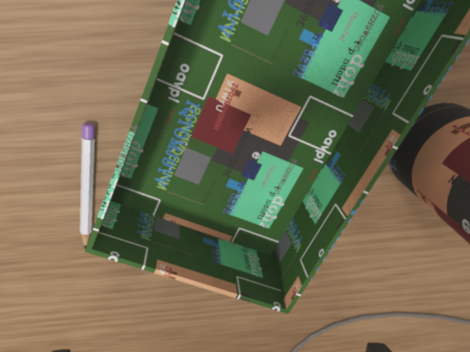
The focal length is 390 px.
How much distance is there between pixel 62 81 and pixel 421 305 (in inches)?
13.59

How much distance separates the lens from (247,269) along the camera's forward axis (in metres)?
0.28

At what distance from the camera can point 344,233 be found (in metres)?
0.32

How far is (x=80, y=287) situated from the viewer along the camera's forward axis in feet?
1.03

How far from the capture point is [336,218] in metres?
0.24

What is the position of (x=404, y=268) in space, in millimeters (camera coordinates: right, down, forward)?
(144, 79, 337)

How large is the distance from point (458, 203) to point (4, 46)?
0.27 meters

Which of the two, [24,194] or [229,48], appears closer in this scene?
[229,48]

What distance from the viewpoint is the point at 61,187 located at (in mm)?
277

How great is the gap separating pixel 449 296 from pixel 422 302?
0.02 metres

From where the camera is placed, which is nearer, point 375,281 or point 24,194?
point 24,194

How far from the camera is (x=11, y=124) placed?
25.6 cm

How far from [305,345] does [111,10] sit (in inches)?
12.55

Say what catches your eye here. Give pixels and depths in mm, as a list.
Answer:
- bin (273,129): 271 mm
- pencil (86,180): 268 mm

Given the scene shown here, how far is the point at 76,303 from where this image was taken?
32.0 cm

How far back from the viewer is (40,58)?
0.24 m

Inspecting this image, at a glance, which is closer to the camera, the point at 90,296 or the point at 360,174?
the point at 360,174

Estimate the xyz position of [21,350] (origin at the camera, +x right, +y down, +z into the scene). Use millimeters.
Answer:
(-185, 151, 335)
